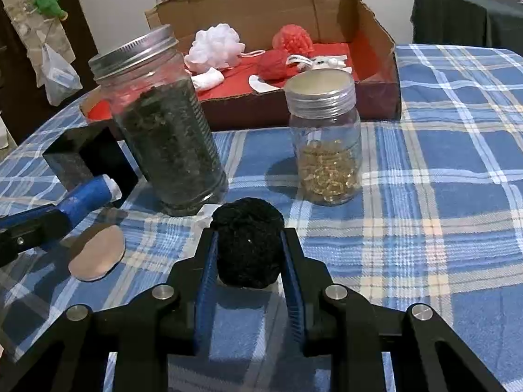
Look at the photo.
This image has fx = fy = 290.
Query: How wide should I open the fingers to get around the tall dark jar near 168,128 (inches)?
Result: 2.1 inches
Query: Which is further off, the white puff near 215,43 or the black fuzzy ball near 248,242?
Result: That's the white puff.
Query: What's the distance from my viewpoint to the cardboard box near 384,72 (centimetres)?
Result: 20.5 centimetres.
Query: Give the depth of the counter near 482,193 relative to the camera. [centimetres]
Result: Around 14.3 centimetres.
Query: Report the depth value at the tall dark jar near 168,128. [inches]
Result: I'd say 6.5 inches.
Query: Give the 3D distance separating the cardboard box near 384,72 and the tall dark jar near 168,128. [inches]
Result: ~6.7 inches
